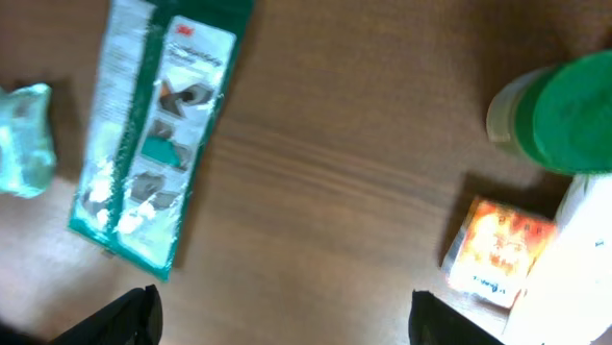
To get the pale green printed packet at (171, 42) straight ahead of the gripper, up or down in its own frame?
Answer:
Up
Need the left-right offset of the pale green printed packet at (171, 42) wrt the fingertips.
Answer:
9.6 cm left
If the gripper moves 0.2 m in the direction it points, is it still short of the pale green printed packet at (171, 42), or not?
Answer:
Yes
